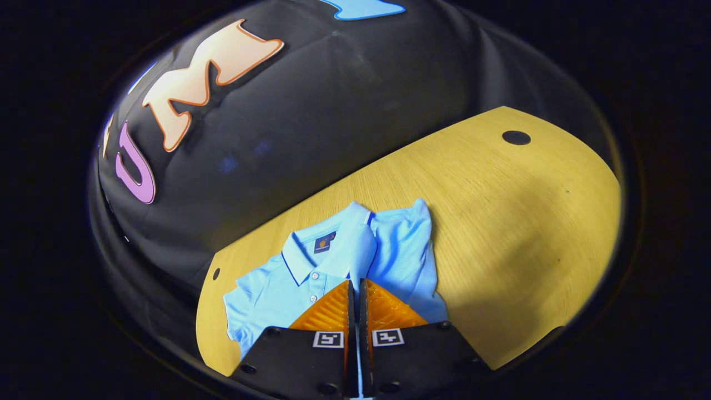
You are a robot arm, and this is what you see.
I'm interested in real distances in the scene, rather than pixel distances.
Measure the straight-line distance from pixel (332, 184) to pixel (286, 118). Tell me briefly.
0.180 meters or so.
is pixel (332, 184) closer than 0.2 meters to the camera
no
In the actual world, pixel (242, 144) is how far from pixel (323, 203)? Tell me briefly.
About 0.211 meters, straight-line.
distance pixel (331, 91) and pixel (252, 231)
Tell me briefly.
Around 0.426 meters.
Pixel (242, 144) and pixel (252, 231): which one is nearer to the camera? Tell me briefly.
Pixel (242, 144).
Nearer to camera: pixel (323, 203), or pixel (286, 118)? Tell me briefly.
That would be pixel (286, 118).
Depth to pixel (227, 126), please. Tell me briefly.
Somewhere near 0.236 meters.
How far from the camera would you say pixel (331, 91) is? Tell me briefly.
0.244 meters from the camera.
